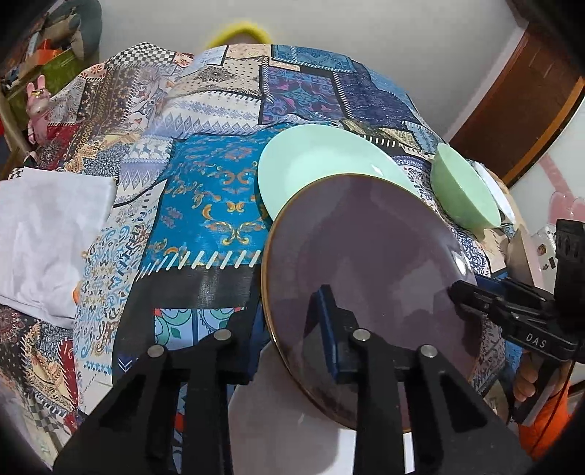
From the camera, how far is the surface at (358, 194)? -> around 169 millimeters
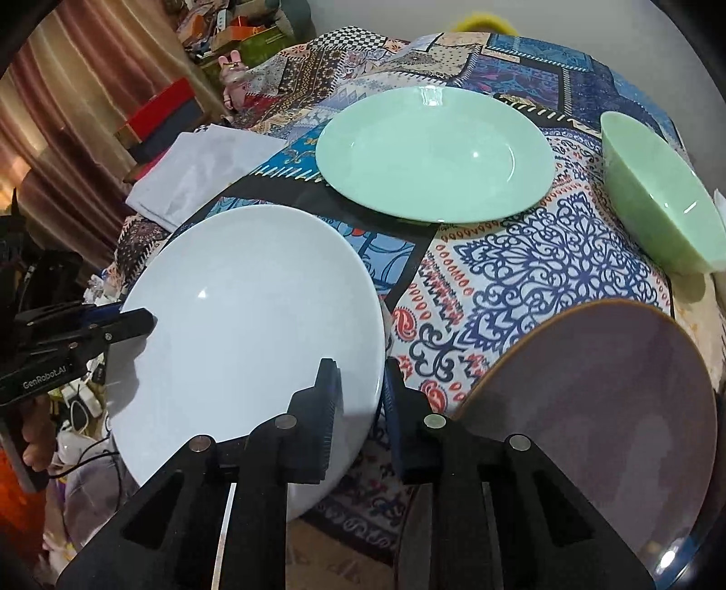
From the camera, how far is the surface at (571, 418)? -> around 81 millimeters
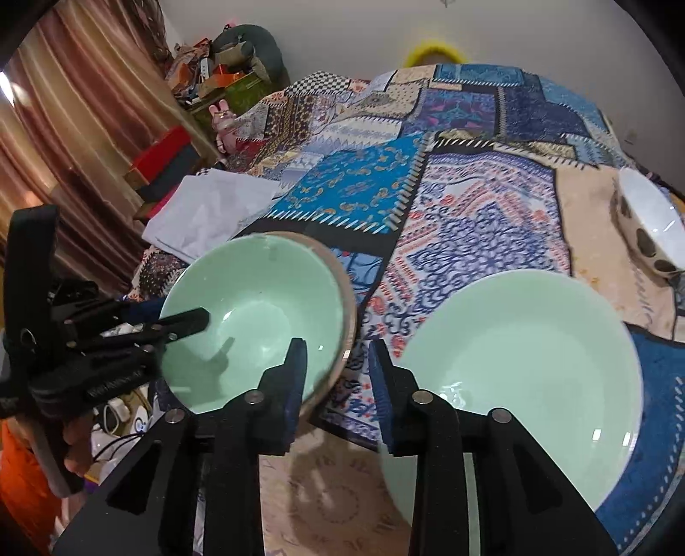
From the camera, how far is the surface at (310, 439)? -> around 162 millimeters
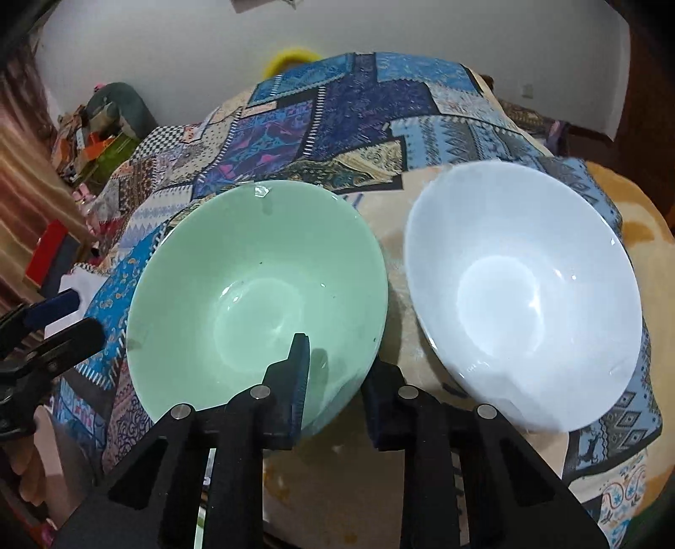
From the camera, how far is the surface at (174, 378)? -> around 125 millimeters
